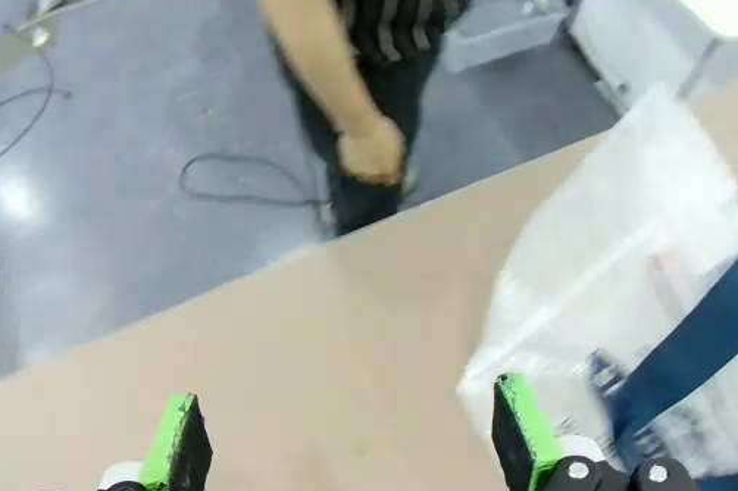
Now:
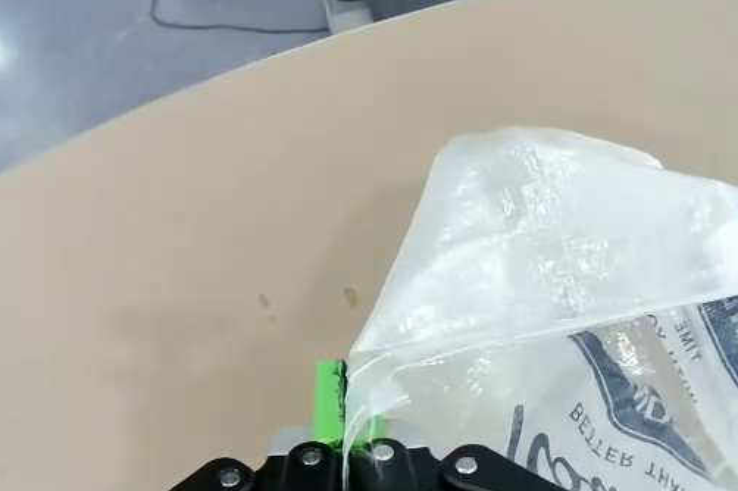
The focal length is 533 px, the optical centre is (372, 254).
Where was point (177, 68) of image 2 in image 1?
[207, 236]
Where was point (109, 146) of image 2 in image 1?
[165, 333]
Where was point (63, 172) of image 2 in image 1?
[128, 352]
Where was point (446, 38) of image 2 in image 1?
[431, 236]
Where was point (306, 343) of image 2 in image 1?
[328, 488]
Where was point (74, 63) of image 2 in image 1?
[110, 228]
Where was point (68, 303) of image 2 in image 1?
[134, 456]
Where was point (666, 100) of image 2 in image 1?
hidden
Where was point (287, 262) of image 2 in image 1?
[311, 426]
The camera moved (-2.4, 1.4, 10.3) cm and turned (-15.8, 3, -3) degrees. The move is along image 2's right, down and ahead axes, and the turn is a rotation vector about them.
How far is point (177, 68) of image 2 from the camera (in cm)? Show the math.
Match in image 1: (207, 236)
Lens distortion: too large to triangulate
Depth by eye ≈ 131.1 cm
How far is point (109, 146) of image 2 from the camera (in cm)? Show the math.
Match in image 1: (165, 333)
Lens distortion: too large to triangulate
Depth by eye ≈ 36.3 cm
